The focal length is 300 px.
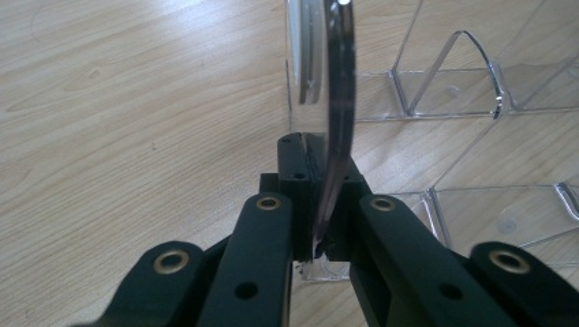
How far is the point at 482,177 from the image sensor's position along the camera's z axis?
184 mm

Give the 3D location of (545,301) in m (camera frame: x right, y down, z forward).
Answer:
(0.043, 0.024, 0.050)

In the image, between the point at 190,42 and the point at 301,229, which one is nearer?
the point at 301,229

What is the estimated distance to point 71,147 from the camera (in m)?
0.196

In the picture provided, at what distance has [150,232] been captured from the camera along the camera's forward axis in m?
0.169

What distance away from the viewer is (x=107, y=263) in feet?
0.528

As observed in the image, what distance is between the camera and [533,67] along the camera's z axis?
227 millimetres

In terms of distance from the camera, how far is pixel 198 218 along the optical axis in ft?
0.567

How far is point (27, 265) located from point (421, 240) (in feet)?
0.659

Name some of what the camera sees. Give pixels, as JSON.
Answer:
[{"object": "clear organiser", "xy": [328, 102]}]

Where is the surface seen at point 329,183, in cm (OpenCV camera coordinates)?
(1.0, 0.5, 7.0)

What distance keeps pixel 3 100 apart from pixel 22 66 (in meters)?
0.034

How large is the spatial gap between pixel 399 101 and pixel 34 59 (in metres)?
0.286

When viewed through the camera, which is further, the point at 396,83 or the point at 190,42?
the point at 190,42

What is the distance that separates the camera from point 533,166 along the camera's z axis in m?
0.187

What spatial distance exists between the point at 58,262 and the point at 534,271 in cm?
20.6

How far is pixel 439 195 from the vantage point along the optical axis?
0.179m

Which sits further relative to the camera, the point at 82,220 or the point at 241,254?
the point at 82,220
